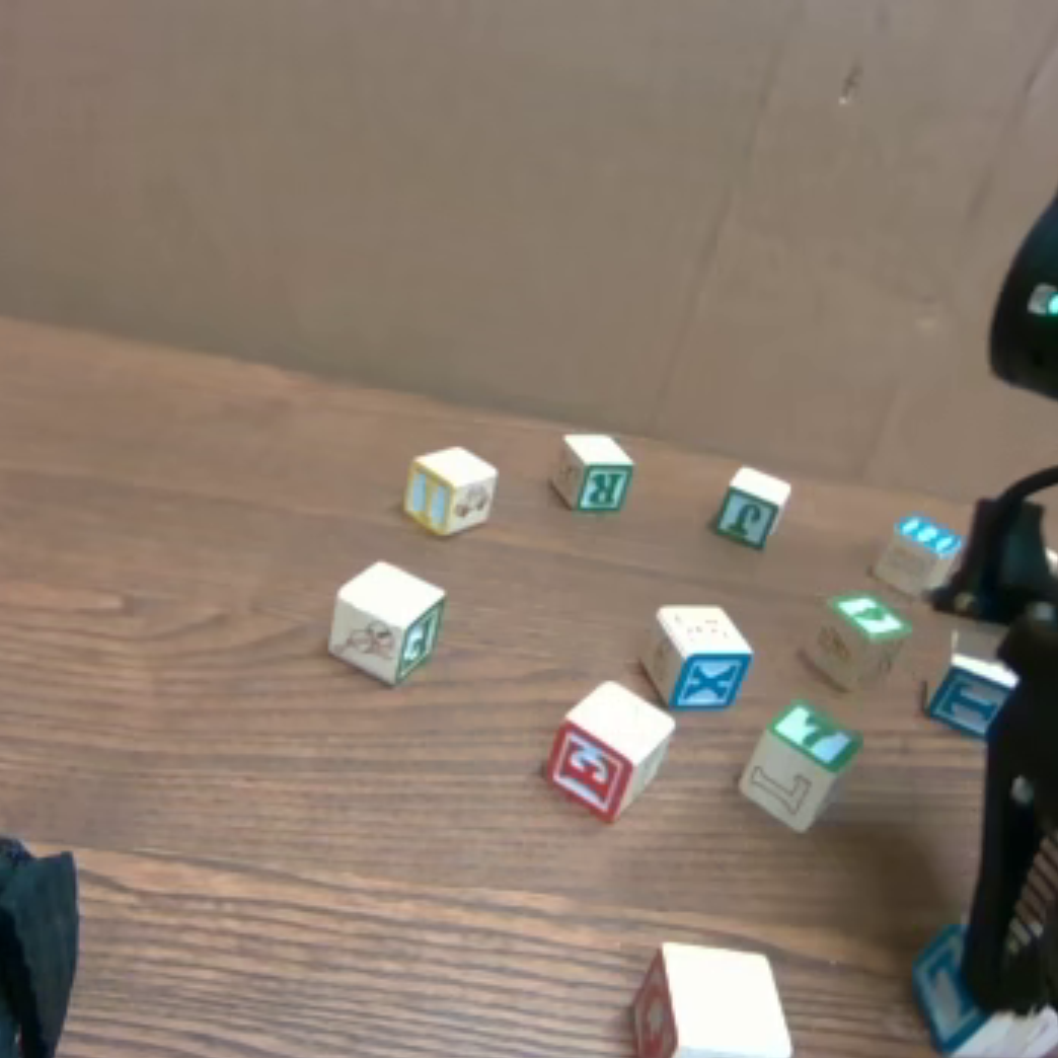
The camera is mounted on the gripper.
> If the pale wooden cube at pixel x=451, y=475 were moved halfway toward the block at pixel x=709, y=1019, would it then be left of the block at pixel x=709, y=1019 in the camera's view?
yes
> If the block at pixel x=709, y=1019 and the green-lettered cube at pixel x=594, y=469 swapped places, would the block at pixel x=709, y=1019 end up closer to the camera than it is now?
no
> To bring the block at pixel x=709, y=1019 horizontally closer to the pale wooden cube at pixel x=451, y=475, is moving it leftward in the image the wrong way?
no
> To touch the block at pixel x=709, y=1019, would the camera have to travel farther than the pale wooden cube at pixel x=451, y=475 is from it?
no
